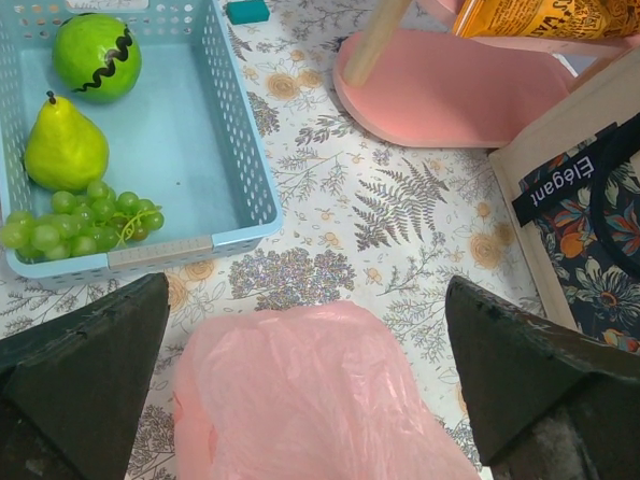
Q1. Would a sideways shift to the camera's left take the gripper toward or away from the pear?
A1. Toward

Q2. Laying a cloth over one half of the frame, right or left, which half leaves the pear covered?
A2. Left

